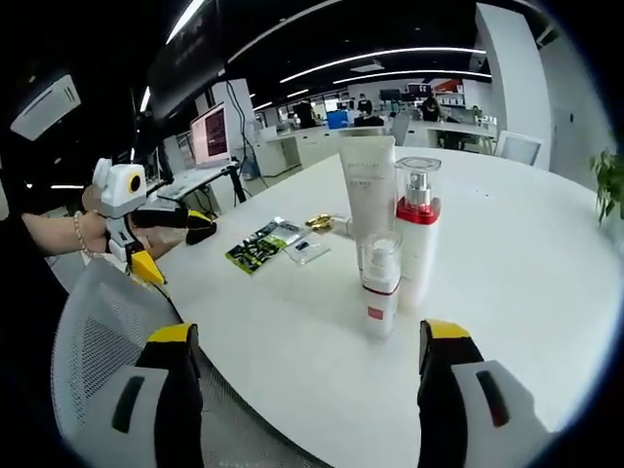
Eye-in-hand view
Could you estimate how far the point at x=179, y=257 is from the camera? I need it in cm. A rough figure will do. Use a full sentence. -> Along the camera's viewing axis, the point at x=179, y=257 is 45 cm out.
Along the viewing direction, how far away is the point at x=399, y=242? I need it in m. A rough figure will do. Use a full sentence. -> The point at x=399, y=242 sits 0.14 m from the camera.
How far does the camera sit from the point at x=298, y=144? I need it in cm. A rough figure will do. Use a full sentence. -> The z-distance from the camera to the point at x=298, y=144 is 298 cm.
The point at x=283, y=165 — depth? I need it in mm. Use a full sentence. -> From the viewpoint of this photo, the point at x=283, y=165 is 3879 mm away.
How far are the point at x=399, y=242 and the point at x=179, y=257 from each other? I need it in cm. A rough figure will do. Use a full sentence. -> In the real scene, the point at x=399, y=242 and the point at x=179, y=257 are separated by 51 cm, point to point.
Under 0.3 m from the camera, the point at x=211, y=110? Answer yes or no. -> No
